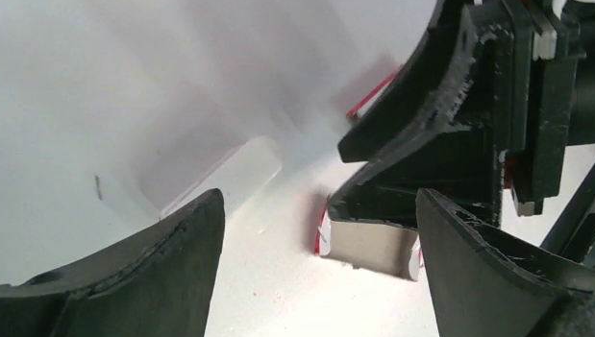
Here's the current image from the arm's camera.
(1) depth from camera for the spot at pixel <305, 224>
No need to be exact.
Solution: 26 centimetres.
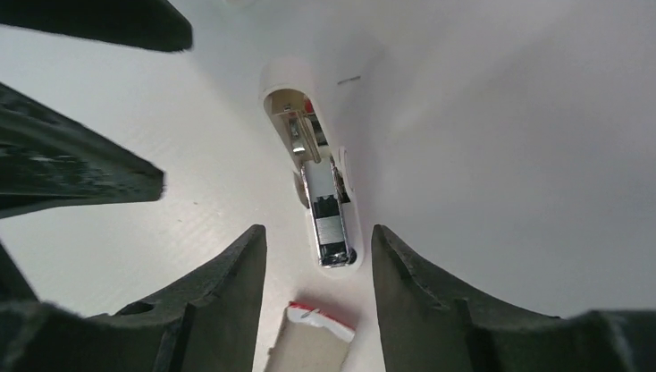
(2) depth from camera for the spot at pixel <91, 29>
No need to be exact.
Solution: 15 centimetres.
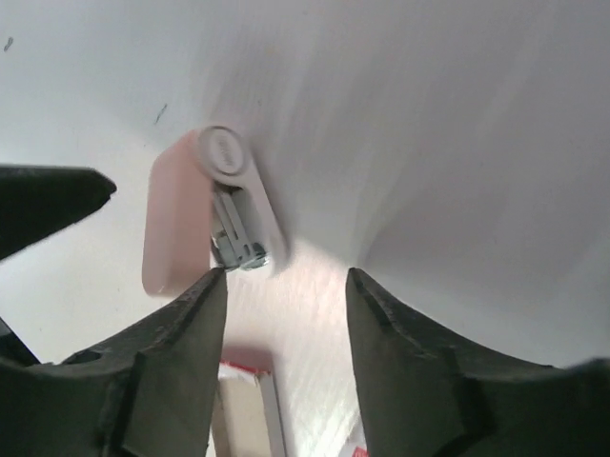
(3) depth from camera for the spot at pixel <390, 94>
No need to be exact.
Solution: 14 centimetres.
